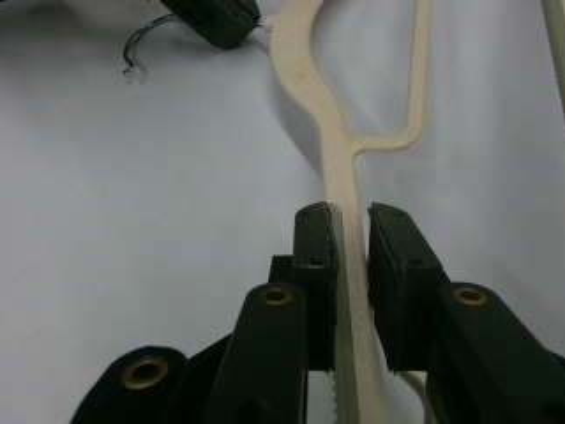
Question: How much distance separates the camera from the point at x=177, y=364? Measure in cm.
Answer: 5.8cm.

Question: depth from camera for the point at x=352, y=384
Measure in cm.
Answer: 7.9cm.

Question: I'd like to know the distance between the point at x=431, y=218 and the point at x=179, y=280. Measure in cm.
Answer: 9.9cm.

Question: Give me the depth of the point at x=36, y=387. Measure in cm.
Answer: 13.9cm.

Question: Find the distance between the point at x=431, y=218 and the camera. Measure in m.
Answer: 0.142m.

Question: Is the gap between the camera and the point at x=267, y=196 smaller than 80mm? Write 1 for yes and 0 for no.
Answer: 0

